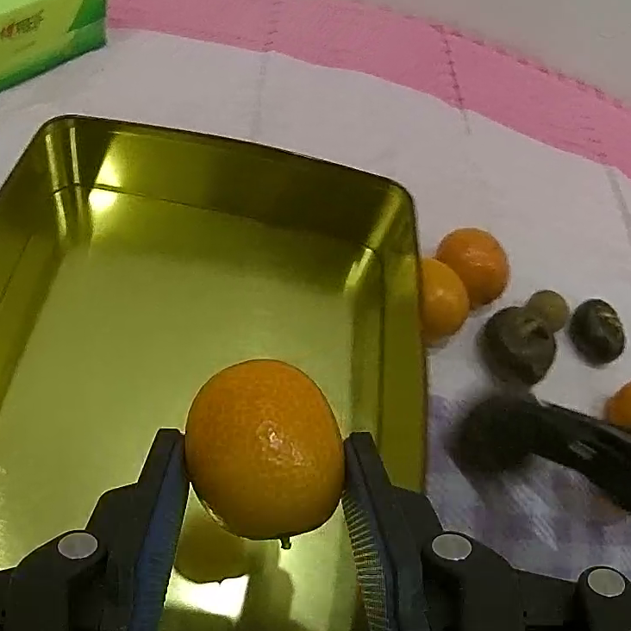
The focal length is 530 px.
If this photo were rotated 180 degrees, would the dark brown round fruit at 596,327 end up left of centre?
yes

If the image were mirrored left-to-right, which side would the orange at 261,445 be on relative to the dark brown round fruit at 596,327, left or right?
right

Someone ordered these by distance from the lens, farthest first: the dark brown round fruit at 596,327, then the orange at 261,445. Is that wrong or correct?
correct

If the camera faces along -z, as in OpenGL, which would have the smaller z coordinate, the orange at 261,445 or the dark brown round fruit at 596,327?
the dark brown round fruit

